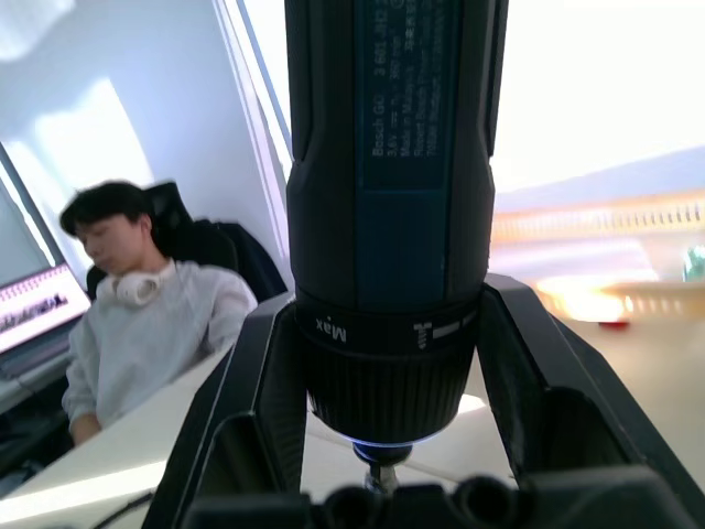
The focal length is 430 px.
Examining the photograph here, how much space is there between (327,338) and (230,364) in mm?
18

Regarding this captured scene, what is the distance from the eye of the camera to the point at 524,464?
6.7cm

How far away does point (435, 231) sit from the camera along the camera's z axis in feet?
0.223

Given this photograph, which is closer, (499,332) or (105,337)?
(499,332)

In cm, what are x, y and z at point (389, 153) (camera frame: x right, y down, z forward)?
(0.5, -1.7, 6.3)

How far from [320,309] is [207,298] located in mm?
1028

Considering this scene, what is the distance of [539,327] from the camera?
6.7cm

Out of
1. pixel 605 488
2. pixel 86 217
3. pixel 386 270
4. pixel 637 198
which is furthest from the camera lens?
pixel 86 217

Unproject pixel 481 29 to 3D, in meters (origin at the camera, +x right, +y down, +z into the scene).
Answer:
(0.018, -0.034, 0.061)

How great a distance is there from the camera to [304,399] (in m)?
0.088

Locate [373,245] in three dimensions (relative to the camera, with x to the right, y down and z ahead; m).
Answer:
(0.003, -0.003, 0.068)

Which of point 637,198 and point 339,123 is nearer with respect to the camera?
point 339,123

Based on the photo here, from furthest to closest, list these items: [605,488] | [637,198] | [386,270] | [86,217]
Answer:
[86,217], [637,198], [386,270], [605,488]

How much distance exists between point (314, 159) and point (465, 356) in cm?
4.7

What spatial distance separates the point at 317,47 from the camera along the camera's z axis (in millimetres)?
62

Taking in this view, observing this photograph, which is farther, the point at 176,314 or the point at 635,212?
the point at 176,314

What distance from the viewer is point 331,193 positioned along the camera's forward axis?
0.067 m

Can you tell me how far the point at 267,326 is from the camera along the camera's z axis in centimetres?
7.7

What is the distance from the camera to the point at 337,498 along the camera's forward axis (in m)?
0.055

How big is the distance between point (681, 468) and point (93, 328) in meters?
1.216

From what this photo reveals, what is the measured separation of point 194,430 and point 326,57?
57 mm

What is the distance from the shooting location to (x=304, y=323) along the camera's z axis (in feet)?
0.268
